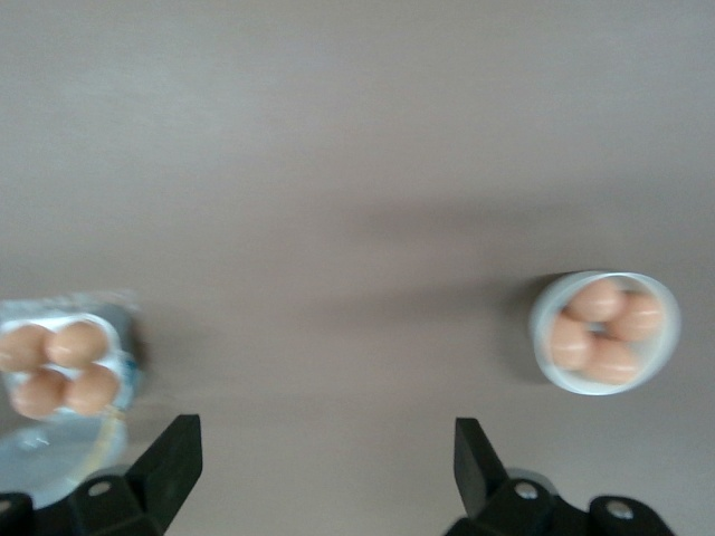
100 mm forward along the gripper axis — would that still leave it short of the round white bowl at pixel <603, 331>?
Yes.
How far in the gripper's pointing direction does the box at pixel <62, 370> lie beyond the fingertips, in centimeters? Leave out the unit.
22.8
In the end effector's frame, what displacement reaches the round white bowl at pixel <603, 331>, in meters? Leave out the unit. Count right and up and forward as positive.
(0.240, -0.025, 0.233)
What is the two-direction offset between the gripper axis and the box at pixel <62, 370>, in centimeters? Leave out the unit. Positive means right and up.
(-26.2, -5.9)
